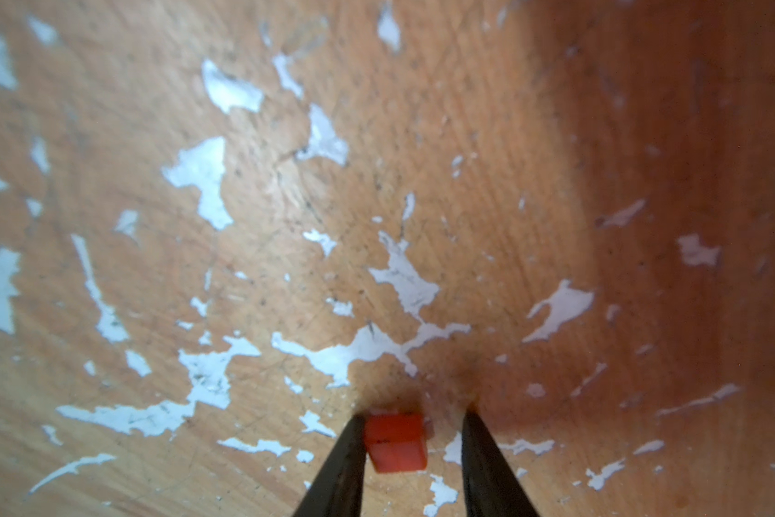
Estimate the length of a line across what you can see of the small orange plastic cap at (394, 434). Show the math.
True span ≈ 1.7 cm
Endpoints: (393, 413), (397, 472)
Apparent span = sqrt((397 - 393)^2 + (472 - 413)^2) = 59 px
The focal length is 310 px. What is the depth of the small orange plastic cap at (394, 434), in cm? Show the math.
Distance = focal length * true span / apparent span = 310 * 1.7 / 59 = 8.9 cm
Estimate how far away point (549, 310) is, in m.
0.073
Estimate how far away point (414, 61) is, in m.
0.049
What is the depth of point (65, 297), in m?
0.072
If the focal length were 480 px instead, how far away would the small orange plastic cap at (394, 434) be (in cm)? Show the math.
Distance = focal length * true span / apparent span = 480 * 1.7 / 59 = 13.8 cm
